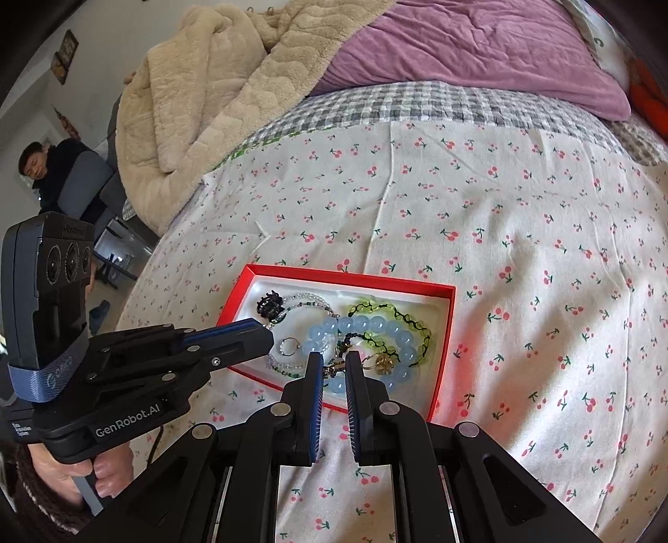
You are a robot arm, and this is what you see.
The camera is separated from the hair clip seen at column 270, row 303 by 20 cm.
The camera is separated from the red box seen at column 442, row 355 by 14 cm.
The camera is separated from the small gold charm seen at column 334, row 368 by 17 cm.
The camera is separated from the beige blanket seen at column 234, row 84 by 54 cm.
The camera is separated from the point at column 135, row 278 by 111 cm.
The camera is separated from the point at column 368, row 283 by 18 cm.
